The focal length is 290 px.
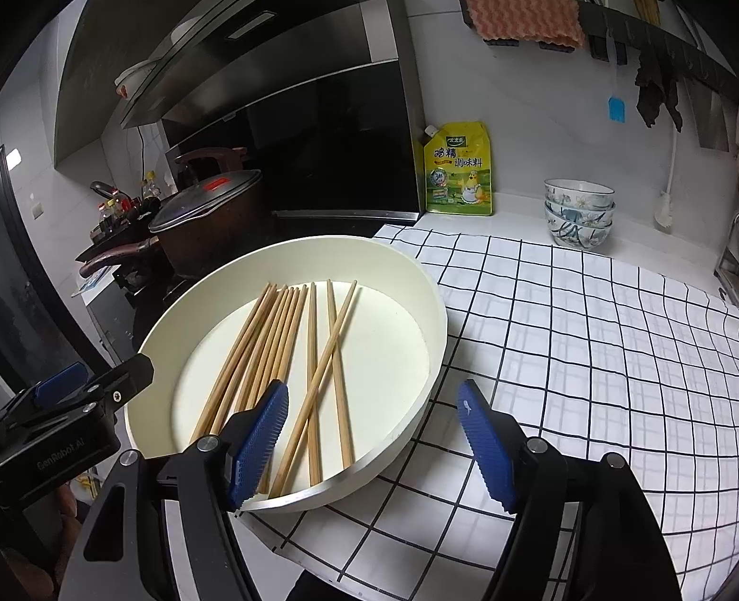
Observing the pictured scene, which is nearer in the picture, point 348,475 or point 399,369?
point 348,475

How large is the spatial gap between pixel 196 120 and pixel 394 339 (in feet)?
2.71

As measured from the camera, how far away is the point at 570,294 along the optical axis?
0.975ft

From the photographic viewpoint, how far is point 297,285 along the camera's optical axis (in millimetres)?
354

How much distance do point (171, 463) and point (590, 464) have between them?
0.13 m

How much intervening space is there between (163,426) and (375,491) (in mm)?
200

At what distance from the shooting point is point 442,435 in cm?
20.5

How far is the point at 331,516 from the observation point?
0.16 m

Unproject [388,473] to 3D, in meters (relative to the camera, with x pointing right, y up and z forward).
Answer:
(0.014, -0.126, 0.186)

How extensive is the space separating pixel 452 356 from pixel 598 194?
30.4cm

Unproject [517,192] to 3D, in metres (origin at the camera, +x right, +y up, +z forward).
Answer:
(0.272, 0.204, 0.464)

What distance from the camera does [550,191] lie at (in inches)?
13.57

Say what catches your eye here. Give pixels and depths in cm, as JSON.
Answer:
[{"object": "checked cloth", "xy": [585, 335], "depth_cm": 24.7}]

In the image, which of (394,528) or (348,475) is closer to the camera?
(348,475)

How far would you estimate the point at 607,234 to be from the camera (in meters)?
0.32

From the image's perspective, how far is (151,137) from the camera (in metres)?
0.86

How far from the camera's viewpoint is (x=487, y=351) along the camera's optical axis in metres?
0.26
